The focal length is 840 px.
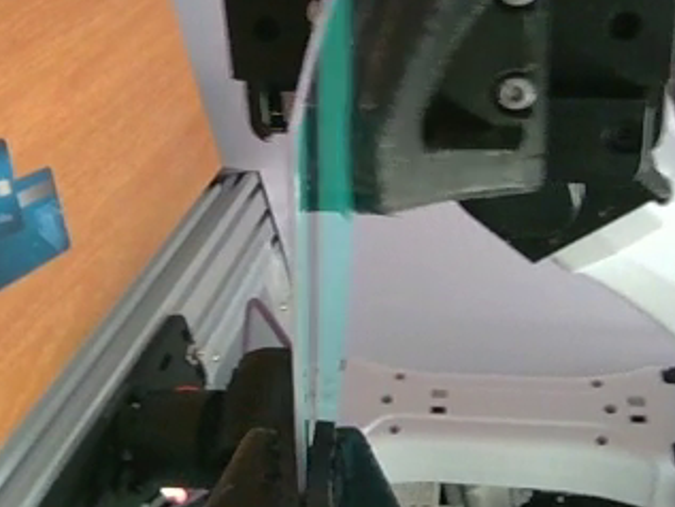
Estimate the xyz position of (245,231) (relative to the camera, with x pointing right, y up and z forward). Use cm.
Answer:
(-8.3, 2.1, 75.6)

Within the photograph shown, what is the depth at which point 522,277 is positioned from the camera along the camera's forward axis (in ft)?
2.608

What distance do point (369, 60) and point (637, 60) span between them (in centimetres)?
8.7

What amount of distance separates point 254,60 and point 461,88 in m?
0.057

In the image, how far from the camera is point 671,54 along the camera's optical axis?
0.597 feet

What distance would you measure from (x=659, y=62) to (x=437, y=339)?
2.232 ft

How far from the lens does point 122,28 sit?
588 millimetres

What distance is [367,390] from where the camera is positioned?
49.2 centimetres

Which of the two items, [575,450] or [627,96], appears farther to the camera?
[575,450]

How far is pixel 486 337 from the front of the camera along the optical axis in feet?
2.743

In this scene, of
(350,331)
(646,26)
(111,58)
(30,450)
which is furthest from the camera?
(350,331)

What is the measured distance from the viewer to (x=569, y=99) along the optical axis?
0.183 meters

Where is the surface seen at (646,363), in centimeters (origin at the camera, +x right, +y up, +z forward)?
(29.1, -10.2, 81.5)

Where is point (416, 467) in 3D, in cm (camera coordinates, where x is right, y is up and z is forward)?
(4.3, -11.7, 47.3)

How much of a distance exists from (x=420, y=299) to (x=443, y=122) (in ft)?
2.189

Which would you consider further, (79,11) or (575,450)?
(79,11)

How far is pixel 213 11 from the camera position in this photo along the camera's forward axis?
2.306 feet

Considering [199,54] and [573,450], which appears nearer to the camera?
[573,450]

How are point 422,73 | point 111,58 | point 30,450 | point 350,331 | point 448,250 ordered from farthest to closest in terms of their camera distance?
point 350,331 → point 448,250 → point 111,58 → point 30,450 → point 422,73

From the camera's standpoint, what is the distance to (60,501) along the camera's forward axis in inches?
19.06

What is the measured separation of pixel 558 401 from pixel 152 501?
0.273 meters

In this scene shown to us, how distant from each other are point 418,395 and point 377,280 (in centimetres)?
35.1

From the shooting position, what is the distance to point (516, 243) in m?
0.313
